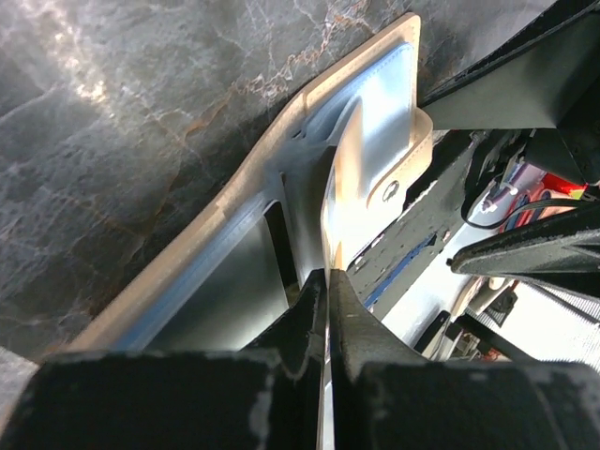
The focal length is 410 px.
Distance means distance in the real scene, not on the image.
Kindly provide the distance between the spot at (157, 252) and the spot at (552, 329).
181.4 inches.
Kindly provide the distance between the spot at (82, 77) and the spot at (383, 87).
3.7 inches.
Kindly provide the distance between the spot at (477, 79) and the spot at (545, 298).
175.3 inches.
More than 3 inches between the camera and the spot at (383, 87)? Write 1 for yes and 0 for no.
1
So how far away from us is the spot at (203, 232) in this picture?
4.5 inches.
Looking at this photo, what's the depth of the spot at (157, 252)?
4.4 inches.
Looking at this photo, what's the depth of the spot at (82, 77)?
3.0 inches.
